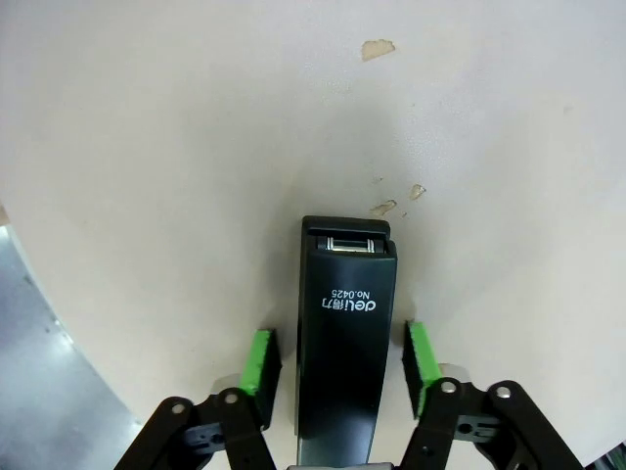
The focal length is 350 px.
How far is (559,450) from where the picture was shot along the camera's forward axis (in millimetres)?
65

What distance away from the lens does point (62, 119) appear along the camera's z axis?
0.396 feet

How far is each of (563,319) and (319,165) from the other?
15.0cm

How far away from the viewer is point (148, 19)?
0.11 meters

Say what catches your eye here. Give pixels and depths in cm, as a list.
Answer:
- small black stapler (343, 312): 10.9 cm

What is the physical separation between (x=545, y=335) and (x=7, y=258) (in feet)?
0.97

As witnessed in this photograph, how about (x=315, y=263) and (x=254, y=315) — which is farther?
(x=254, y=315)

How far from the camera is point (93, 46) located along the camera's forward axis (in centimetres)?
11.0

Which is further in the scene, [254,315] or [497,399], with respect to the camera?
[254,315]

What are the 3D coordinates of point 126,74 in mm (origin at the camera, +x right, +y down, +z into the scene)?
(-73, -65, 115)

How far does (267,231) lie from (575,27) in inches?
6.43

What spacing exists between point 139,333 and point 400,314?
4.90 inches

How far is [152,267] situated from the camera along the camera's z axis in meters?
0.14

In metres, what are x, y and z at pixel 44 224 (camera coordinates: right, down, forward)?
(-0.130, -0.007, 0.137)

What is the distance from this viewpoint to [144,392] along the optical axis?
170 millimetres

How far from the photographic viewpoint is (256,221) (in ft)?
0.45

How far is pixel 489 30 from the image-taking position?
0.11 m

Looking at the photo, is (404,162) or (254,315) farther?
(254,315)
